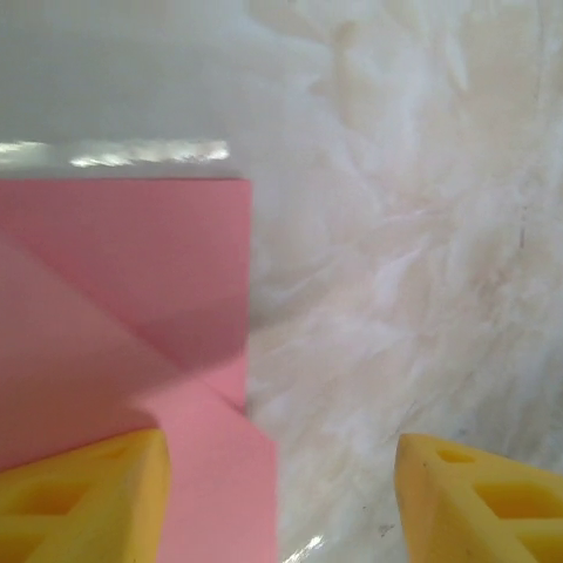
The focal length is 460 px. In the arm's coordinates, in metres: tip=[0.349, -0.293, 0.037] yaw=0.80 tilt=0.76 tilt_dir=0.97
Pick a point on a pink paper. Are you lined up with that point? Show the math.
Pink paper: at (27, 374)
Spot straight below the gripper: (227, 413)
Offset right in the picture ≈ -0.039 m
Offset up in the picture ≈ 0.025 m
Picture right, in the arm's axes = (cos(yaw), sin(yaw)) = (cos(0.80), sin(0.80)) = (0.697, 0.717)
Picture up, in the arm's axes = (-sin(yaw), cos(yaw)) = (-0.717, 0.697)
Move = offset right × picture right + offset up × picture up = -0.039 × (0.697, 0.717) + 0.025 × (-0.717, 0.697) = (-0.045, -0.011) m
Target = tip + move = (0.349, -0.293) + (-0.045, -0.011) = (0.304, -0.304) m
Distance to move = √((-0.045)² + (-0.011)²) = 0.046 m
Lined up (within 0.02 m)? 0.046 ≥ 0.02, so no
